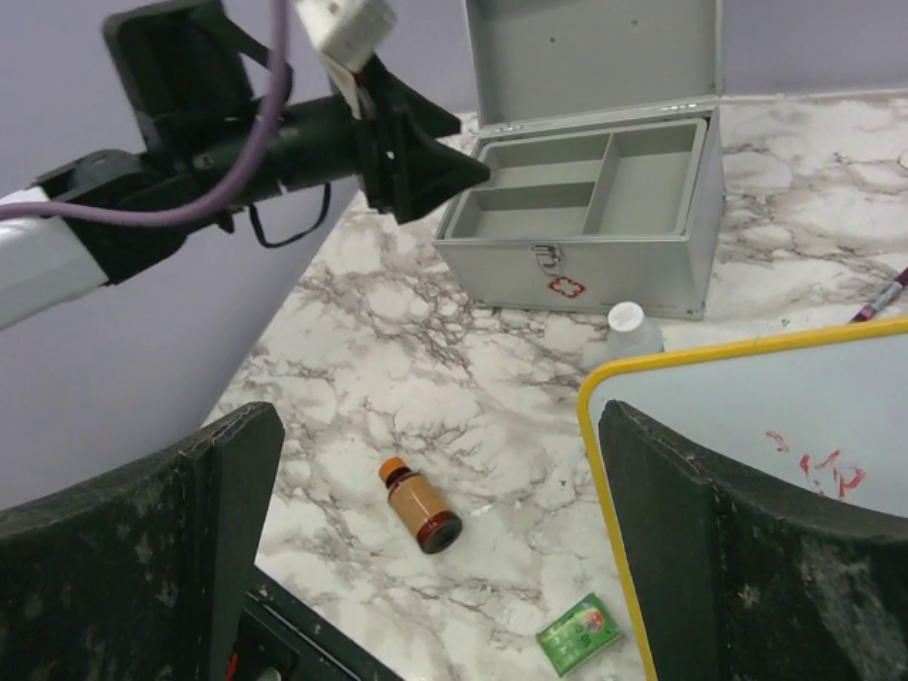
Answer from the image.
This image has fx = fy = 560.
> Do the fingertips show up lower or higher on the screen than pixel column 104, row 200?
lower
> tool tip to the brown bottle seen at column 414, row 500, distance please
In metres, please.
approx. 0.387 metres
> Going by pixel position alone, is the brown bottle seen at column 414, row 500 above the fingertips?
nope
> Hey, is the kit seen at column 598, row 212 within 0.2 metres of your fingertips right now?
nope
